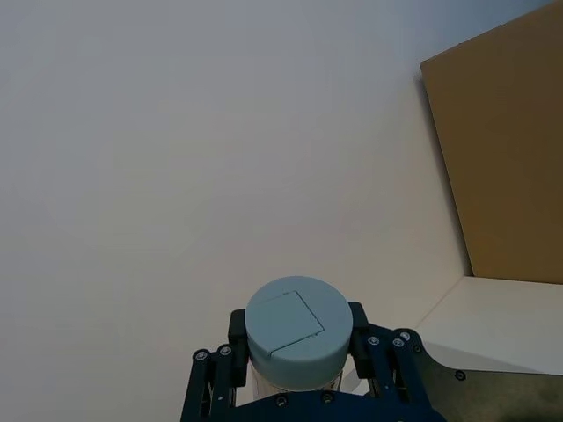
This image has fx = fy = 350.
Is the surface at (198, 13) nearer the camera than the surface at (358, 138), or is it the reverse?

the surface at (198, 13)

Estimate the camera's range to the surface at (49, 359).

0.353 m

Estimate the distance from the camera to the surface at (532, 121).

0.647 m

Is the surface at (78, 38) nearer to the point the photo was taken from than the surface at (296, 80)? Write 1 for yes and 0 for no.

1

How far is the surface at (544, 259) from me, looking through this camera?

0.717 m

